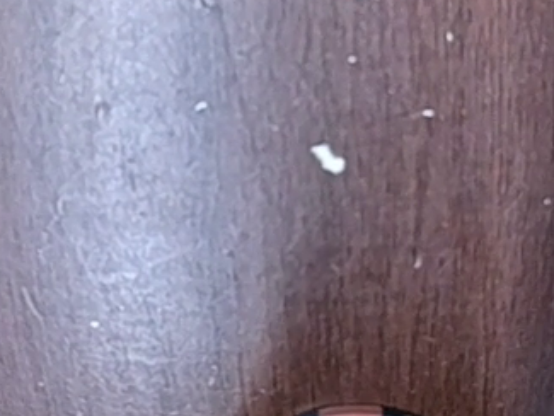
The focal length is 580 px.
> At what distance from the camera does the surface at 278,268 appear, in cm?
8.5 centimetres.
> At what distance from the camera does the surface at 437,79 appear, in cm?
7.5 centimetres.
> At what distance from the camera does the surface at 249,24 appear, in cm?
7.6 centimetres.
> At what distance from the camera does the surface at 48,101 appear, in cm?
8.4 centimetres.
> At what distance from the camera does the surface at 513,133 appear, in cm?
7.5 centimetres.
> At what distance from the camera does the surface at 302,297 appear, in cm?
8.6 centimetres.
